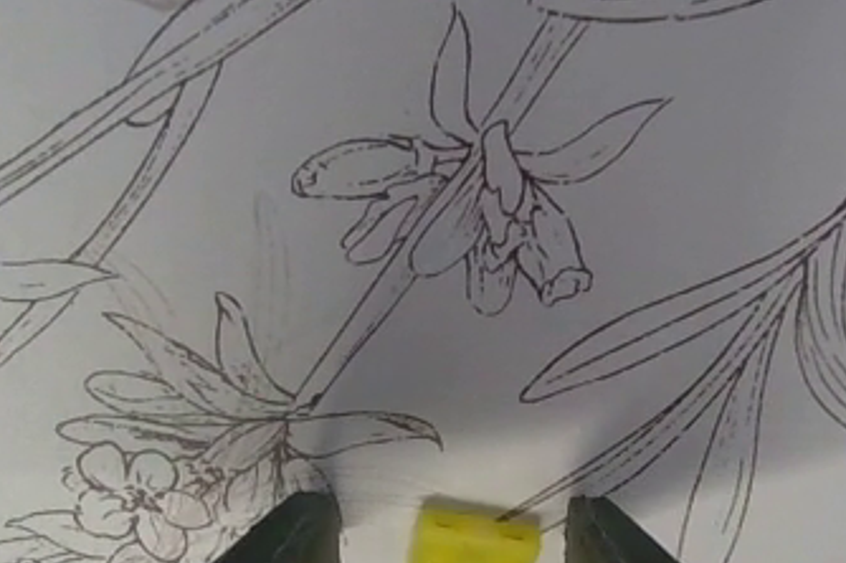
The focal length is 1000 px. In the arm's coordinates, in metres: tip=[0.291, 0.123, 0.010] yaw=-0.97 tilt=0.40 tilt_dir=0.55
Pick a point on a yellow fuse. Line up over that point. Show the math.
Yellow fuse: at (474, 551)
Going straight down, the gripper lands at: (428, 513)
Offset right in the picture ≈ 0.007 m
Offset up in the picture ≈ -0.007 m
Picture right, in the arm's axes = (cos(yaw), sin(yaw)) = (cos(-0.97), sin(-0.97)) = (0.565, -0.825)
Picture up, in the arm's axes = (-sin(yaw), cos(yaw)) = (0.825, 0.565)
Move = offset right * picture right + offset up * picture up = 0.007 * (0.565, -0.825) + (-0.007) * (0.825, 0.565) = (-0.002, -0.010) m
Goal = tip + move = (0.291, 0.123) + (-0.002, -0.010) = (0.289, 0.113) m
Distance to move = sqrt((-0.002)^2 + (-0.010)^2) = 0.010 m
Lined up before the move (within 0.02 m)? 0.010 < 0.02, so yes
